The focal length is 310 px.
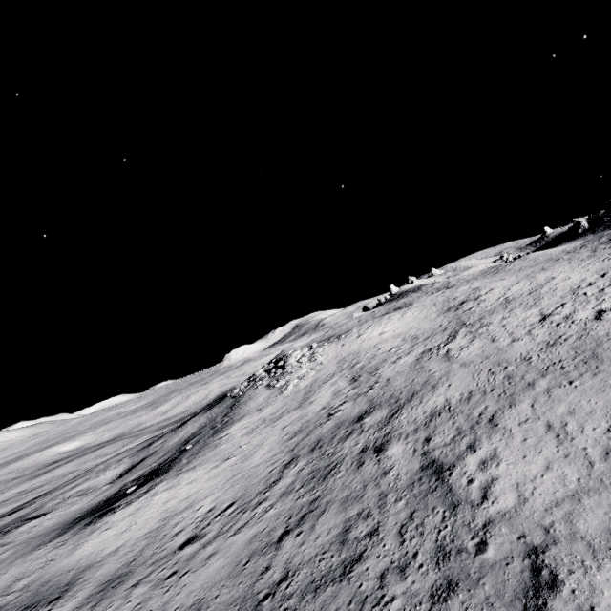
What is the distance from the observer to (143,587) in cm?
1269

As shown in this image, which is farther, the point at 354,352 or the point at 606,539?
the point at 354,352

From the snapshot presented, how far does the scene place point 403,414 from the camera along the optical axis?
17.5m

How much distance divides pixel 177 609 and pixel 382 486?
8651 millimetres

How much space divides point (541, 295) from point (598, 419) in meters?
18.0

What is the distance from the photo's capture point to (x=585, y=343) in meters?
16.4

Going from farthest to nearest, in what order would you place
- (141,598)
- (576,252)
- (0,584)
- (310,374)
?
1. (576,252)
2. (310,374)
3. (0,584)
4. (141,598)

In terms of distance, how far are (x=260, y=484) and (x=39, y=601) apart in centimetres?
1106

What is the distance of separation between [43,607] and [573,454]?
22.9 m

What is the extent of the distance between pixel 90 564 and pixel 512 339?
2783 centimetres

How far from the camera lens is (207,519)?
15836 millimetres

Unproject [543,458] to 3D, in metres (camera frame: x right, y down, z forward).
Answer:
(8.38, 5.39, 10.74)

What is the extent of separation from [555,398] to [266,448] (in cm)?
1672

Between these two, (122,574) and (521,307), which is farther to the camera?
(521,307)

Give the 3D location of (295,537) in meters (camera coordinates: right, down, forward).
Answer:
(-0.39, 9.11, 11.98)

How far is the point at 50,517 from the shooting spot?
25625 millimetres

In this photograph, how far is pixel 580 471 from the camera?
31.9 feet

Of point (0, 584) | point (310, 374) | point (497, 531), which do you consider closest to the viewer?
point (497, 531)

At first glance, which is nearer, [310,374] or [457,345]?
[457,345]

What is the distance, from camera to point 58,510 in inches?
1053

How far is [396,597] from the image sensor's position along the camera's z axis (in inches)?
325

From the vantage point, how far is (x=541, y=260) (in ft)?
139

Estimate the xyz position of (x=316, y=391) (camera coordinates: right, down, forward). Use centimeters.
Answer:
(98, 772, 2730)
